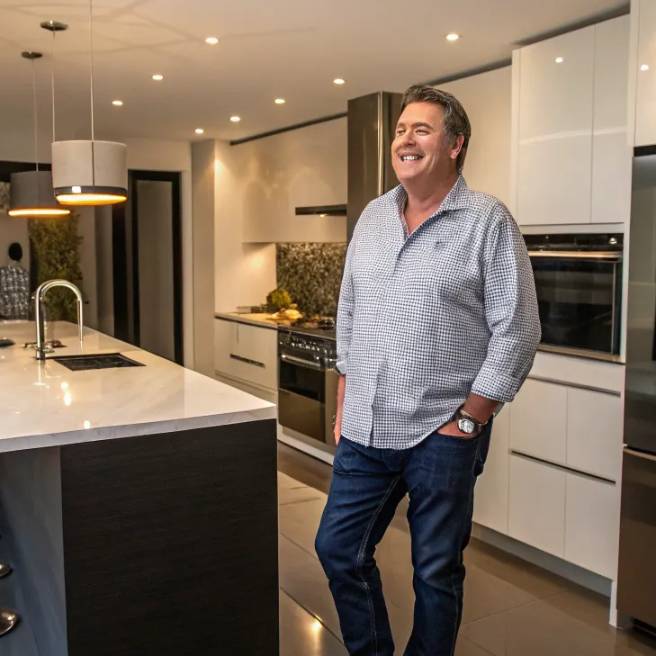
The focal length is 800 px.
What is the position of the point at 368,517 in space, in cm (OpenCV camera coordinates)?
(11, 50, 210)

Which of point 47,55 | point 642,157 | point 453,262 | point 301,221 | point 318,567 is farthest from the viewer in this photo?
point 301,221

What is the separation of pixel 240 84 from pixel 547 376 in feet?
8.41

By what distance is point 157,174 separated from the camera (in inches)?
291

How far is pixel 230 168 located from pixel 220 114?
4.39 feet

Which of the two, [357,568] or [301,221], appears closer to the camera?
[357,568]

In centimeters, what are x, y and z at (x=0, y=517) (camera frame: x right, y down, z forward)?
(-155, 90, 385)

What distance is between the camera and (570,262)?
3281 millimetres

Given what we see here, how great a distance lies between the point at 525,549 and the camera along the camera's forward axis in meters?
3.60

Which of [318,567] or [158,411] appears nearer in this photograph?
[158,411]

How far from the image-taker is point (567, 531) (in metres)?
3.28

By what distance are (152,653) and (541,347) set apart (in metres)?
2.01

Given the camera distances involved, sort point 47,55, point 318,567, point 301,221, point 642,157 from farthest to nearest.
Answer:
point 301,221 > point 47,55 > point 318,567 > point 642,157

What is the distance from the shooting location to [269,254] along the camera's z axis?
733 centimetres

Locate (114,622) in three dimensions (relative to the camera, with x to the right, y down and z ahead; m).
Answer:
(-0.55, 0.76, 2.09)

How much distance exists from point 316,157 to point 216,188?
1535 millimetres

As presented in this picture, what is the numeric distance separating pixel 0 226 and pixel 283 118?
268 cm

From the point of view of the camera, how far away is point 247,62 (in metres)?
4.18

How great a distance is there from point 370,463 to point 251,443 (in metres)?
0.39

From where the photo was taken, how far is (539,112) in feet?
11.2

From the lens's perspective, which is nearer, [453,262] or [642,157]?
[453,262]

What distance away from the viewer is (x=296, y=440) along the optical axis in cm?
580

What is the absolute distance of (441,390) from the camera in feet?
6.43
